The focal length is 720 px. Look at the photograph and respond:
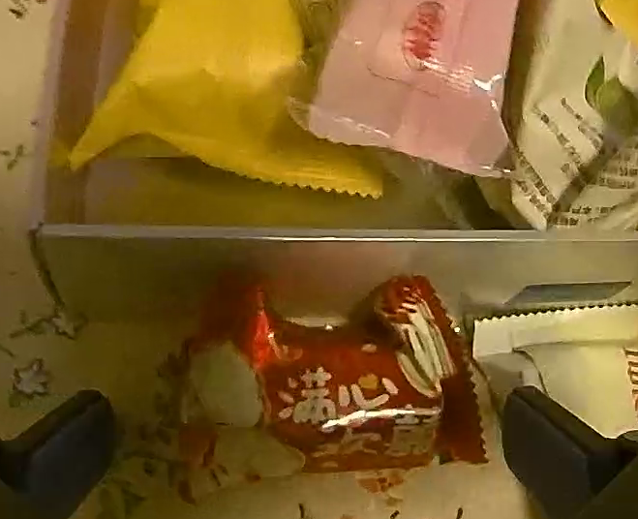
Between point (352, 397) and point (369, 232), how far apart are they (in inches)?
1.30

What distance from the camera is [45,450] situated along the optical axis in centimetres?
11.0

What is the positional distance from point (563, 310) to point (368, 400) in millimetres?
71

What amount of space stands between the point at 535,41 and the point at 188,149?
8.1cm

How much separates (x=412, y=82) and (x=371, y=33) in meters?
0.013

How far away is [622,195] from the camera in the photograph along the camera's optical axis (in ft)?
0.494

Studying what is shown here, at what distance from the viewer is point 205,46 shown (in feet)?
0.519

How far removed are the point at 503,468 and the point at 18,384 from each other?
0.398 feet

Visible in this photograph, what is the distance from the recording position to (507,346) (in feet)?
0.593

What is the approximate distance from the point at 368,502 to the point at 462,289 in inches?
2.18

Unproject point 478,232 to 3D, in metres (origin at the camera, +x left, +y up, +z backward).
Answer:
(-0.033, 0.005, -0.148)

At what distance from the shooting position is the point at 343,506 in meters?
0.164

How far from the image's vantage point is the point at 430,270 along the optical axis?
6.20 inches

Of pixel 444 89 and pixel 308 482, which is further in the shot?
pixel 308 482

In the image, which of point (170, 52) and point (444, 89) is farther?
point (170, 52)

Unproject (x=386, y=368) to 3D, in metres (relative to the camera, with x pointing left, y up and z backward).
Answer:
(-0.014, -0.022, -0.147)

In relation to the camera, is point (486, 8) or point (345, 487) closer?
point (486, 8)

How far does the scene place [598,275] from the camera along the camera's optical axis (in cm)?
17.0

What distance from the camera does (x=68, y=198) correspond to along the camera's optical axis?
0.154 m

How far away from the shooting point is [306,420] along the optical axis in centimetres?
14.1

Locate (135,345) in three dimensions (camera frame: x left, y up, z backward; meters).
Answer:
(0.044, -0.021, -0.170)
